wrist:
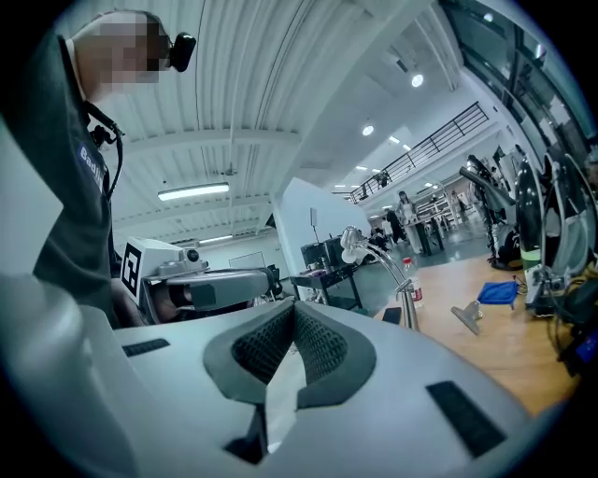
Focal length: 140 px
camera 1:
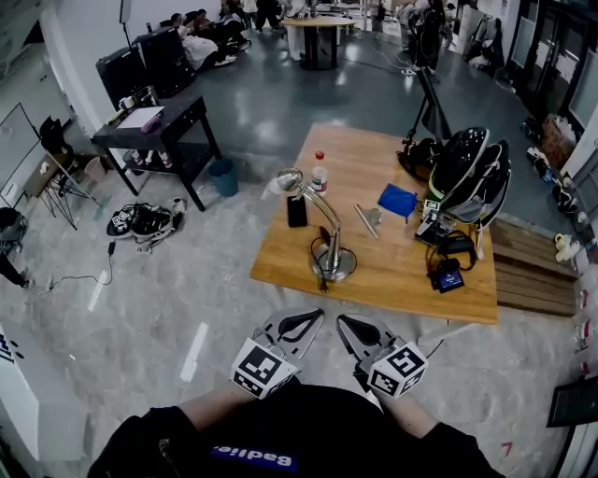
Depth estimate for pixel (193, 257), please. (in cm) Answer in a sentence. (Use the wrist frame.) The depth of pixel (193, 257) is 16.6 cm.
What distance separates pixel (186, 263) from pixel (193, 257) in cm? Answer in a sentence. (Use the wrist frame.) Pixel (186, 263) and pixel (193, 257) sit about 1.7 cm from each other.
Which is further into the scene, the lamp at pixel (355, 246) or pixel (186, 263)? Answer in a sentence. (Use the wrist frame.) Between the lamp at pixel (355, 246) and pixel (186, 263), the greater distance from the camera belongs to the lamp at pixel (355, 246).
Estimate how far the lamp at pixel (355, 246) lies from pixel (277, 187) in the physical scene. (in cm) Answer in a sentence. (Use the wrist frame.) Taking depth into account, pixel (277, 187) and the lamp at pixel (355, 246) are 282.3 cm apart.
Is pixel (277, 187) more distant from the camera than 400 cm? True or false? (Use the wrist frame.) false
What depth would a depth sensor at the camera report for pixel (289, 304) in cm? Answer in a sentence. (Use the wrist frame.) Looking through the camera, pixel (289, 304) is about 9.7 cm away.
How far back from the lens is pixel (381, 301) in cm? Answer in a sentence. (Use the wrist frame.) The distance from the camera to pixel (381, 301) comes out to 171.7 cm.
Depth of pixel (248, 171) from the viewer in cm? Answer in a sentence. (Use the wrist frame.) In camera coordinates, pixel (248, 171) has a depth of 239.8 cm.
